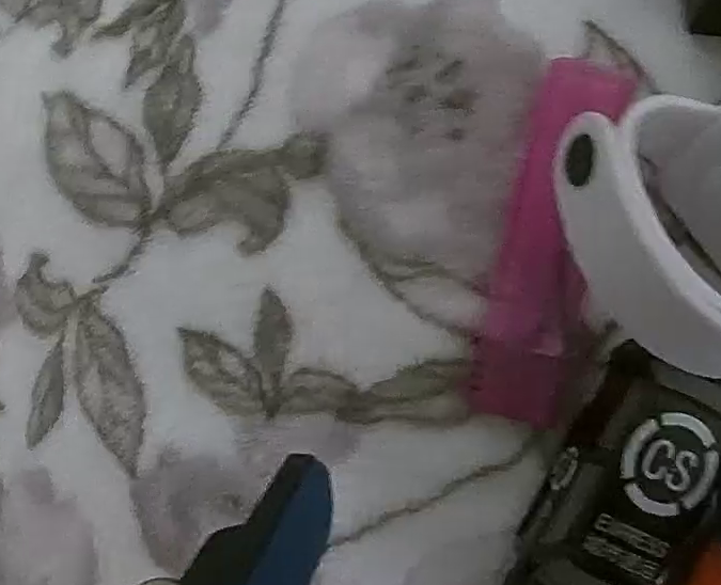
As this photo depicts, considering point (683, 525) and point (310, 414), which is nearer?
point (683, 525)

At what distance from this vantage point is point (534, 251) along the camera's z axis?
0.428 ft

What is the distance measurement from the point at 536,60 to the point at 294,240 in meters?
0.07

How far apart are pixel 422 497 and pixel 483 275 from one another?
50 mm

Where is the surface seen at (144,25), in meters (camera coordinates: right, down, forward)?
(-0.066, -0.075, 0.173)

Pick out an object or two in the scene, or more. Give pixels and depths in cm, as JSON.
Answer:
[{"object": "black toy car", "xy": [630, 512], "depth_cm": 10.2}, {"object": "white wristband", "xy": [662, 246], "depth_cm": 9.5}, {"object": "magenta box", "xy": [545, 256], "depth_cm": 13.0}]

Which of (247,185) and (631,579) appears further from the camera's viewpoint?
(247,185)

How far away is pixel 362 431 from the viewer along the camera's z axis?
141 millimetres

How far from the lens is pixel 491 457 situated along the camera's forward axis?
134 millimetres

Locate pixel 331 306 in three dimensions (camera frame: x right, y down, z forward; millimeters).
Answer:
(-6, 3, 147)

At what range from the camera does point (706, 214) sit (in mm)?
122

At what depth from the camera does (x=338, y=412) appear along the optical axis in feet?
0.47

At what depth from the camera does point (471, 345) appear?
139mm

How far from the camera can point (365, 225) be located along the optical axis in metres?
0.15

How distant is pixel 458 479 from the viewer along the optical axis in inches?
5.32

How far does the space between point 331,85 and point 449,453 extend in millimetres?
90

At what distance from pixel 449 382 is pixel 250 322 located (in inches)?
1.88

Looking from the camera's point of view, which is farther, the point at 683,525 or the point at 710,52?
the point at 710,52
